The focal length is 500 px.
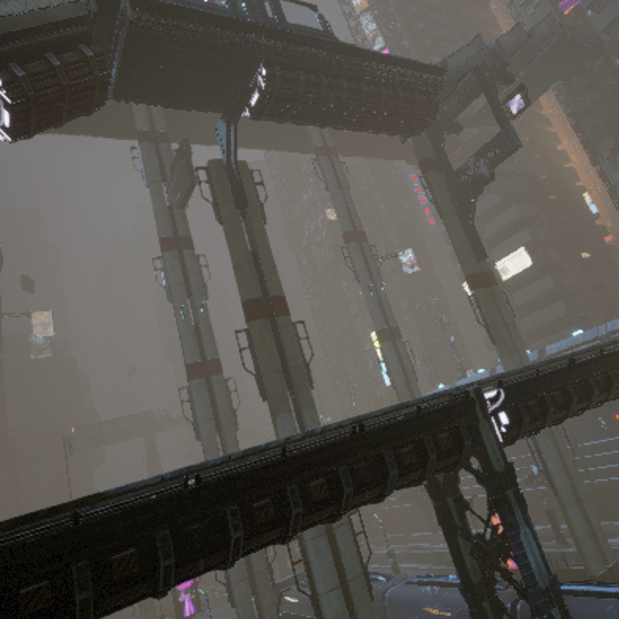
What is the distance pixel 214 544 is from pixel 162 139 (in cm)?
3391

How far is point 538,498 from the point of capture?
44738 mm

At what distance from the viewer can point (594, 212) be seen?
6184cm

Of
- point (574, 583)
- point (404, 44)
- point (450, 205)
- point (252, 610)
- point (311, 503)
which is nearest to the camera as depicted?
point (311, 503)

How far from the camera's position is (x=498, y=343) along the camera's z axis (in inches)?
1209

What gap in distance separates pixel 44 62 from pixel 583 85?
48179mm

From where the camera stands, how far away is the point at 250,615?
29.3 metres

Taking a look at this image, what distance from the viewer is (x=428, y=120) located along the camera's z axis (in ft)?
95.6

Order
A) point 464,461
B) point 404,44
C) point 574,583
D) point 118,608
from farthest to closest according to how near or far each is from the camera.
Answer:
point 404,44 > point 574,583 > point 464,461 > point 118,608

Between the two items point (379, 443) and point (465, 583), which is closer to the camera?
point (379, 443)

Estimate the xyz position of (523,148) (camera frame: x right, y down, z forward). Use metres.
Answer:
(27.53, -20.68, 60.82)

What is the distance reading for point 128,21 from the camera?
19160 mm

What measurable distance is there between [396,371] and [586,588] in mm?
23808

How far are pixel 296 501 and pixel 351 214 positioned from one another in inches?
1388

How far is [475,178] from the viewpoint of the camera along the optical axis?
104 feet

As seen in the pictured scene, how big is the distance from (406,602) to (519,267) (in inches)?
1604

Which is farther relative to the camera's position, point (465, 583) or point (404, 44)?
point (404, 44)

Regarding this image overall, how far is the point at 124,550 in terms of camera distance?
9.55 meters

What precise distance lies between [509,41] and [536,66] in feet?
32.2

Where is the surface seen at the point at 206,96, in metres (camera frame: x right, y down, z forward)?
(-5.02, -10.59, 24.54)

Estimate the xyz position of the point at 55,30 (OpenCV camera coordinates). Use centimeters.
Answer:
(-940, -1046, 1876)

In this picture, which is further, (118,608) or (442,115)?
(442,115)

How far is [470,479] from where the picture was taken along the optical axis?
51169 millimetres
